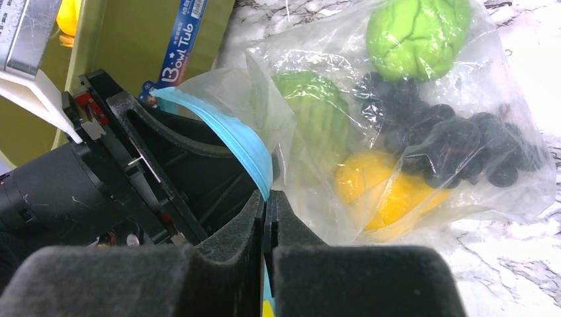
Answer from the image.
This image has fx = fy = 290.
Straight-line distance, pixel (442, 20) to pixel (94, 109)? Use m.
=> 0.215 meters.
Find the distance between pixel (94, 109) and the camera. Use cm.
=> 14.6 centimeters.
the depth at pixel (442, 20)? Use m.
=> 0.185 meters.
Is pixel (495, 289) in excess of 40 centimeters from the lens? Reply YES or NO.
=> NO.
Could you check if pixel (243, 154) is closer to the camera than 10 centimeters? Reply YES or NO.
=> NO.
